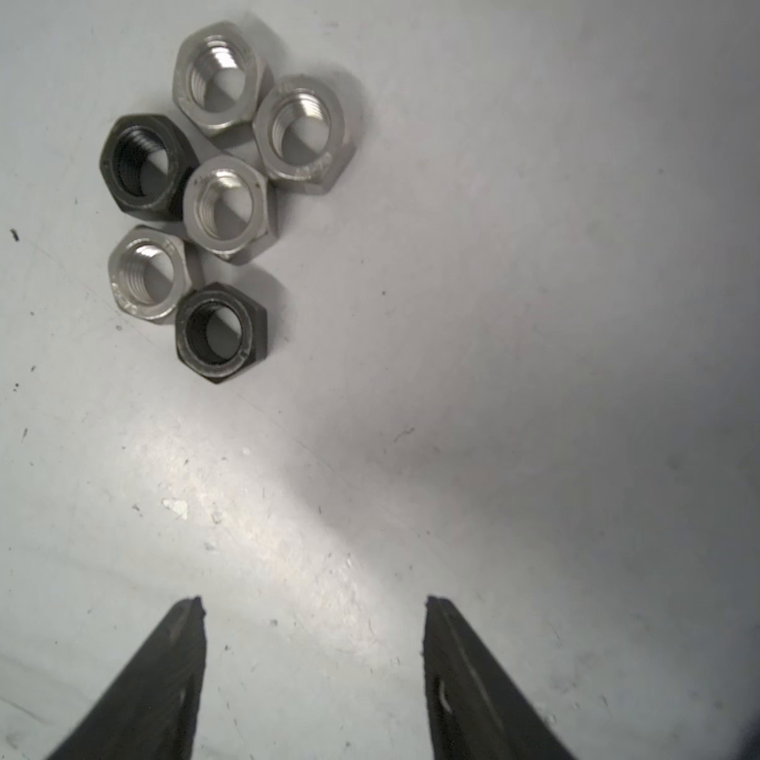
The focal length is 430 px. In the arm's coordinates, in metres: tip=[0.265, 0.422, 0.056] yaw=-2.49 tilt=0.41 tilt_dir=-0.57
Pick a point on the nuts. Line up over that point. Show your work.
Nuts: at (214, 197)
Where the gripper would land: (339, 550)
Error right in the image ≈ -0.037 m
Error up in the image ≈ 0.097 m
Image right, in the arm's axes = (cos(yaw), sin(yaw)) = (cos(-2.49), sin(-2.49)) = (-0.795, -0.606)
Image up, in the arm's axes = (-sin(yaw), cos(yaw)) = (0.606, -0.795)
Move = error right × image right + error up × image up = -0.037 × (-0.795, -0.606) + 0.097 × (0.606, -0.795) = (0.088, -0.055) m
New position = tip + move = (0.265, 0.422) + (0.088, -0.055) = (0.353, 0.367) m
Length of the move = √(0.088² + (-0.055)²) = 0.104 m
Lined up before moving (within 0.02 m)? 0.104 ≥ 0.02, so no
